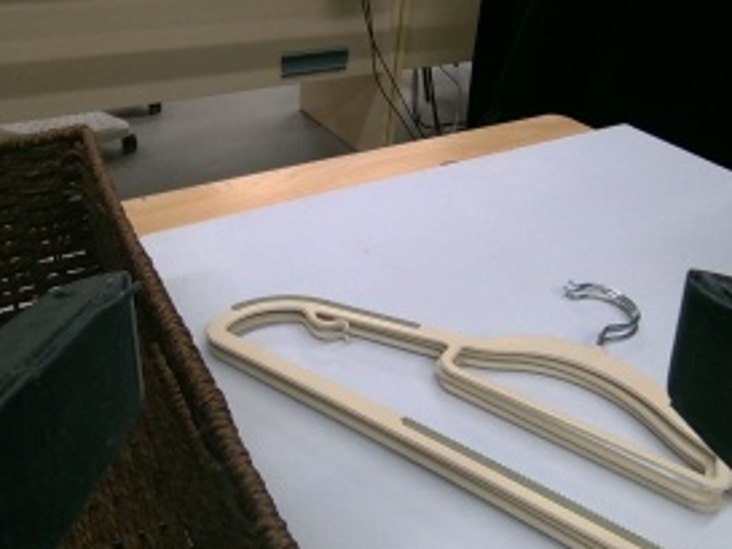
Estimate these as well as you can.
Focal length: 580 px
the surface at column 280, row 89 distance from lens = 244.3 centimeters
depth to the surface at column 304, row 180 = 58.3 centimeters
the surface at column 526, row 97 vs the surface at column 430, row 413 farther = The surface at column 526, row 97
